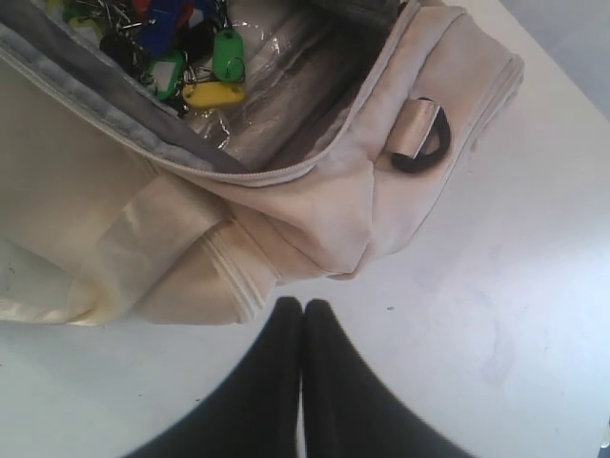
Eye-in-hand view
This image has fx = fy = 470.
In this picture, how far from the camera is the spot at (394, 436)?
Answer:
roughly 6.4 cm
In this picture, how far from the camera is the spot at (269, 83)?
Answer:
roughly 37.3 cm
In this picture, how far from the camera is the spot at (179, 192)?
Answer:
roughly 24.4 cm
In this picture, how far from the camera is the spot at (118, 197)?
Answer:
roughly 26.1 cm
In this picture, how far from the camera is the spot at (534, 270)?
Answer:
roughly 48.5 cm
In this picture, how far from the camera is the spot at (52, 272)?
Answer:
roughly 31.5 cm
